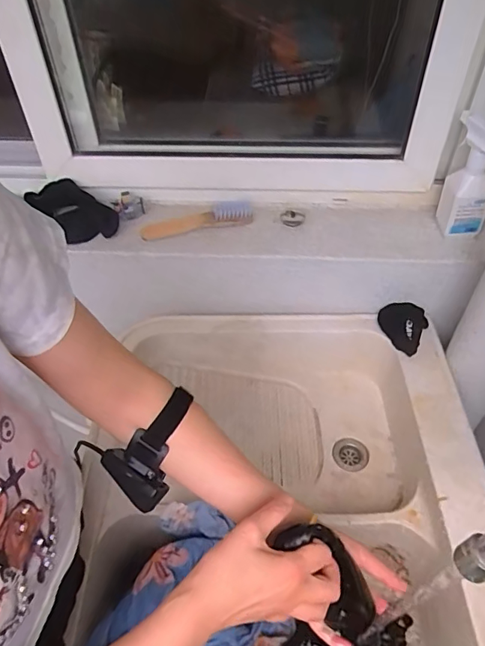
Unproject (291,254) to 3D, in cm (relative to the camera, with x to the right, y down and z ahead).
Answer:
(8.4, -11.7, 80.5)

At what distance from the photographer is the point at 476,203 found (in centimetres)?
76.1

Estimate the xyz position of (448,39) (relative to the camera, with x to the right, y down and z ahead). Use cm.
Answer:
(37.9, -52.2, 86.5)

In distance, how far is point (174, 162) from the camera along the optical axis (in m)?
0.826

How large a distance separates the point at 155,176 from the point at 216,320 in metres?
0.287

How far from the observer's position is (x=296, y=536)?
41.3cm

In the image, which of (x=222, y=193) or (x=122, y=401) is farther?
(x=222, y=193)

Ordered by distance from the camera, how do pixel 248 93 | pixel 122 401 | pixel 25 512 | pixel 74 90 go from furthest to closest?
pixel 248 93 → pixel 74 90 → pixel 122 401 → pixel 25 512

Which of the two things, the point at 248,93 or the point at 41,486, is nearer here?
the point at 41,486

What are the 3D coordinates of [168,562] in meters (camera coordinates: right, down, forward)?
(-0.096, 0.313, 0.612)

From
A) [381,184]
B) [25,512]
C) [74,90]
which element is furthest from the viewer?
[381,184]

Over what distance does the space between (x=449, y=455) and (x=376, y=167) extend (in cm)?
48.8

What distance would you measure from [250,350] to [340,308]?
0.186m

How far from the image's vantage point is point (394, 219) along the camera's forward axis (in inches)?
34.42

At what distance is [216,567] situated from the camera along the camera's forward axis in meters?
0.371

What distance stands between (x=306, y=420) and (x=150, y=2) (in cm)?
157.6

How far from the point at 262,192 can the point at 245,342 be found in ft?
0.920

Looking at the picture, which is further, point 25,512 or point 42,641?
point 42,641

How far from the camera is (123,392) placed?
0.418m

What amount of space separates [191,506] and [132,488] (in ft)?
0.765

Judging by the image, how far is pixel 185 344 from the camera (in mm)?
881

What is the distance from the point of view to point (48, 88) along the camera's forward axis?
0.754 metres

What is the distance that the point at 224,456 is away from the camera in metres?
0.448
